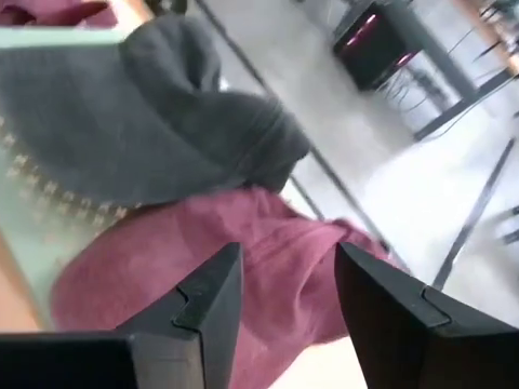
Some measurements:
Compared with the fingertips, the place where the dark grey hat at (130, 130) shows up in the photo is higher.
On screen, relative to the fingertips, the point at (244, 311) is lower.
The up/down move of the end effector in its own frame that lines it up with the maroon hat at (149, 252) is 4.8 centimetres down.
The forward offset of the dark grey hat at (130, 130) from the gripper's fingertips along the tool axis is 12.5 centimetres.
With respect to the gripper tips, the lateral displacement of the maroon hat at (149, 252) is 7.6 centimetres to the left.
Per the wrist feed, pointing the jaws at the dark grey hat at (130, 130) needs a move up.
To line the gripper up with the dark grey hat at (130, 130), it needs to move 9.3 centimetres to the left.
